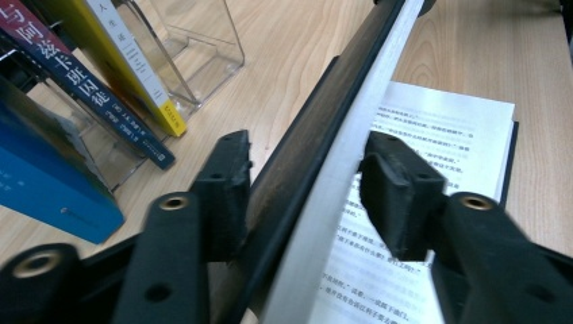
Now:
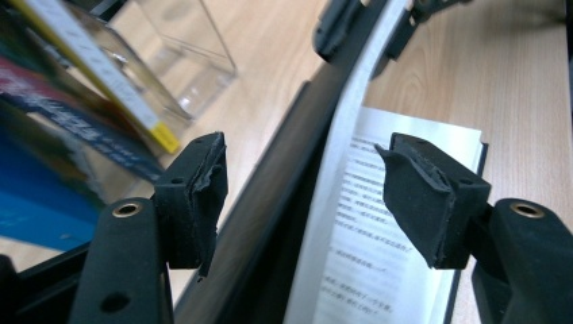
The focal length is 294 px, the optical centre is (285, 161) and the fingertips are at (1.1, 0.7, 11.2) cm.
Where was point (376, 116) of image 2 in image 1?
[401, 90]
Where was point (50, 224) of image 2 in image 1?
[49, 196]
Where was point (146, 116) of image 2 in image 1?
[157, 92]
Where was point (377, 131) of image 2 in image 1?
[403, 104]
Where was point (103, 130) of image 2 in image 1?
[113, 99]
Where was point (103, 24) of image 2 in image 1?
out of view
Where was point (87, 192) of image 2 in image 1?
[87, 172]
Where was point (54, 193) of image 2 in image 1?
[54, 165]
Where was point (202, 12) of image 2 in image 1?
out of view
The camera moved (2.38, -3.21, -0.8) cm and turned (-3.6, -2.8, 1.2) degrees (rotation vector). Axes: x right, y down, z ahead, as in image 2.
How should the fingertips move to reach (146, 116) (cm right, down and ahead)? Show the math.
Same point in image 1: (157, 92)
Lens distortion: small
With the camera's turn undone = (157, 92) rotated by (3.6, 2.8, -1.2) degrees = (170, 76)
Disparity in y = 76 - 116 = -40 px
Pixels from centre = 76 - 161 = -85 px
Depth = (focal length · move down - pixels from centre · move ahead) / disparity = (294 · (-3.21) - (-85) · (-0.8)) / (-40) = (-943.74 - 68) / (-40) = -1011.74 / (-40) = 25.3 cm
Right of the camera = (x - centre x) · depth / focal length = (146 - 285) · 25.3 / 294 = -12.0 cm
Down from the camera = (y - centre y) · depth / focal length = (116 - 161) · 25.3 / 294 = -3.9 cm
From the fingertips = (right, down, depth) - fingertips = (-12.0, -3.9, 25.3) - (1.1, 0.7, 11.2) = (-13.1, -4.6, 14.1) cm
Between the fingers? no
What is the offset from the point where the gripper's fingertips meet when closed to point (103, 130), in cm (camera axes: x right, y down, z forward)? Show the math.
Same point in image 1: (113, 99)
Lens distortion: small
With the camera's turn undone = (113, 99) rotated by (3.6, 2.8, -1.2) degrees = (128, 85)
Disparity in y = 85 - 130 = -45 px
Pixels from centre = 85 - 161 = -76 px
Depth = (focal length · move down - pixels from centre · move ahead) / disparity = (294 · (-3.21) - (-76) · (-0.8)) / (-45) = (-943.74 - 60.8) / (-45) = -1004.54 / (-45) = 22.3 cm
Right of the camera ≈ -14.0 cm
Down from the camera ≈ -2.4 cm
From the fingertips = (right, down, depth) - fingertips = (-14.0, -2.4, 22.3) - (1.1, 0.7, 11.2) = (-15.1, -3.1, 11.1) cm
Between the fingers? no
